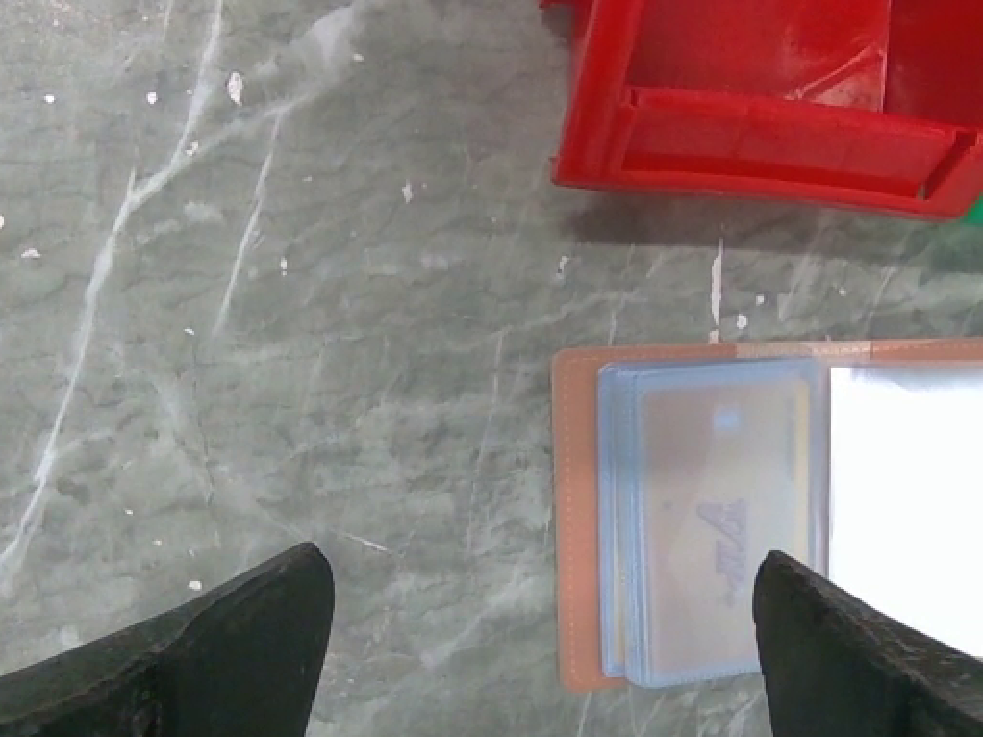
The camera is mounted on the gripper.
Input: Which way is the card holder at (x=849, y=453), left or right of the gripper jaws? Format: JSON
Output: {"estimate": "right"}
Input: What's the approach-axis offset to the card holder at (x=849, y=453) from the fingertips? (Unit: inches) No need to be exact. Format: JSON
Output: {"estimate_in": 3}
